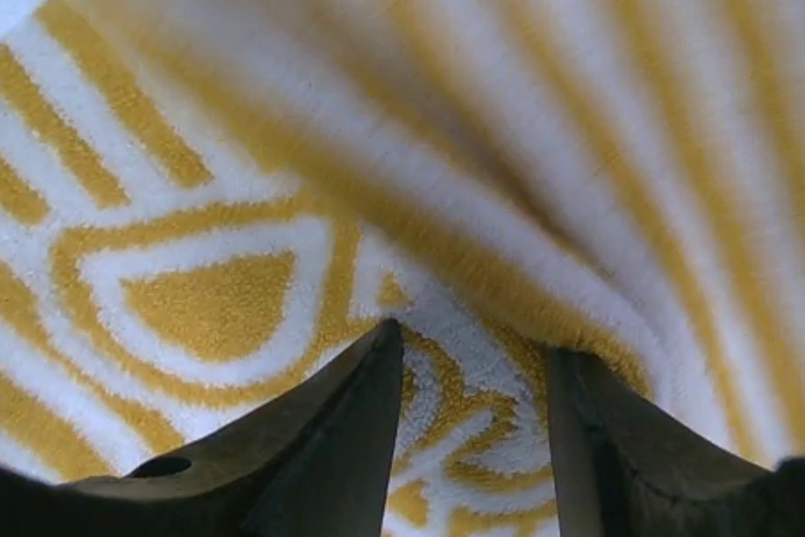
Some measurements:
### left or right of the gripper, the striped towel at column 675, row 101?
right

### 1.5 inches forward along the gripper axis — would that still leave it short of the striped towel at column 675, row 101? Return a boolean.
false

